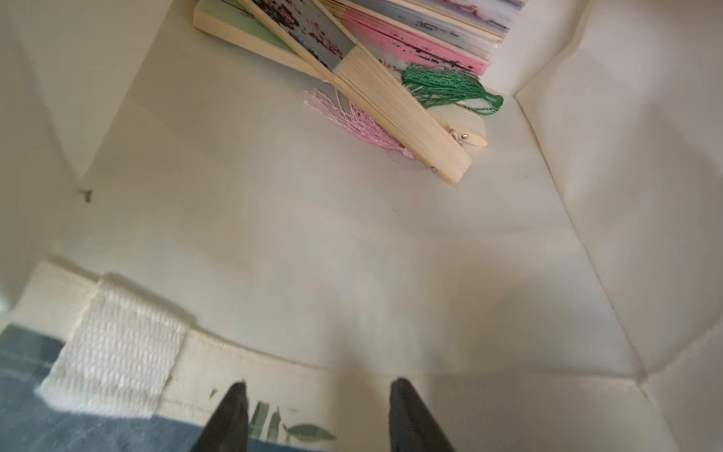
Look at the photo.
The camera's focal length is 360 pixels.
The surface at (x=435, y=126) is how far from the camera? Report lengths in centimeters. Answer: 23.9
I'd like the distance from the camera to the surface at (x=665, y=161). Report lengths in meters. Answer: 0.196
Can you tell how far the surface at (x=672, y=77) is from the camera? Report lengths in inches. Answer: 7.8
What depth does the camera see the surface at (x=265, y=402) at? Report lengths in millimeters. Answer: 148
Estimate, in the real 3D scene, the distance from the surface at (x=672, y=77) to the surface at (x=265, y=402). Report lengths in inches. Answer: 9.3
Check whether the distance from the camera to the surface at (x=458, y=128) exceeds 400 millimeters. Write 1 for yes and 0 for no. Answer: 0
